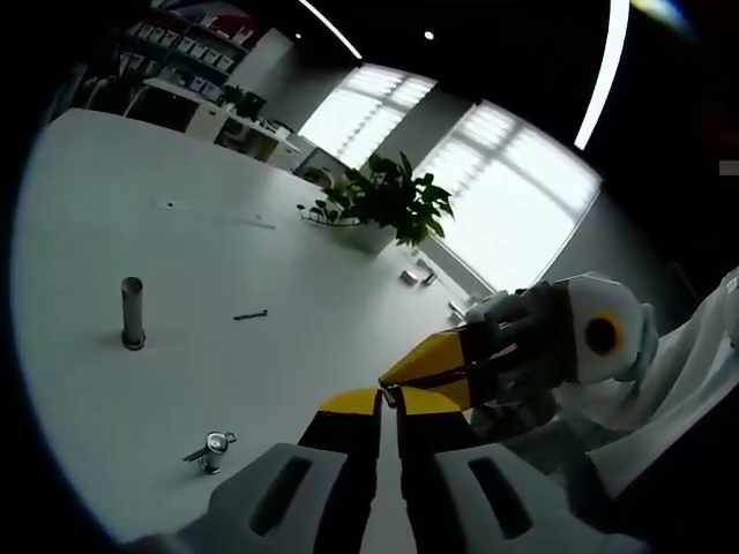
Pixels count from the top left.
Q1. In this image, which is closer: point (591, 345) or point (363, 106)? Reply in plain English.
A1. Of point (591, 345) and point (363, 106), the shallower in depth is point (591, 345).

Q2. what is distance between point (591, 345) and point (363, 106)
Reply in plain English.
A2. Taking depth into account, point (591, 345) and point (363, 106) are 405.3 centimeters apart.

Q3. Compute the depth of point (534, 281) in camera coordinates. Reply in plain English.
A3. From where the picture was taken, point (534, 281) is about 211.2 centimeters away.

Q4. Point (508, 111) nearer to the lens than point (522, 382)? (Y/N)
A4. N.

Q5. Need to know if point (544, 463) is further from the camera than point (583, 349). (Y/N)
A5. Y.

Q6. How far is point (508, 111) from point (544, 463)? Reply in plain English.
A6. The 3D distance between point (508, 111) and point (544, 463) comes to 323.1 centimeters.

